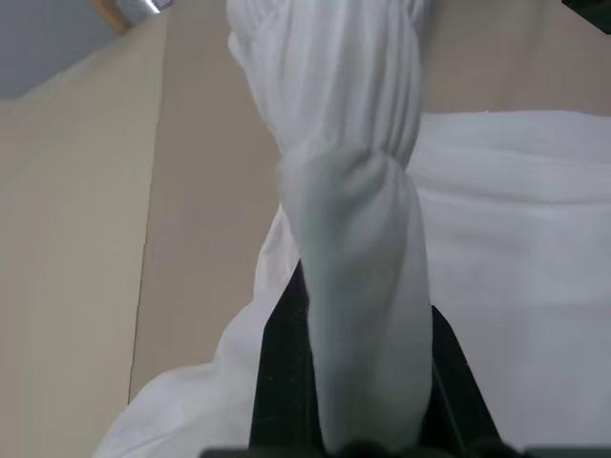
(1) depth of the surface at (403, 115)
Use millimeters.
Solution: ~70 millimeters
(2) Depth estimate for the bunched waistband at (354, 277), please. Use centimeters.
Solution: ~6.5 centimeters
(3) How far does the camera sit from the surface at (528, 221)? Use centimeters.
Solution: ~19.4 centimeters
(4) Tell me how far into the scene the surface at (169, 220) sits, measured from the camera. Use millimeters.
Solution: ~324 millimeters
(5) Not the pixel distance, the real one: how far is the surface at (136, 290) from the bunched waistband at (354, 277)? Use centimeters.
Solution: ~27.2 centimeters
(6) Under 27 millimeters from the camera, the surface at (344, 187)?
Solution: no
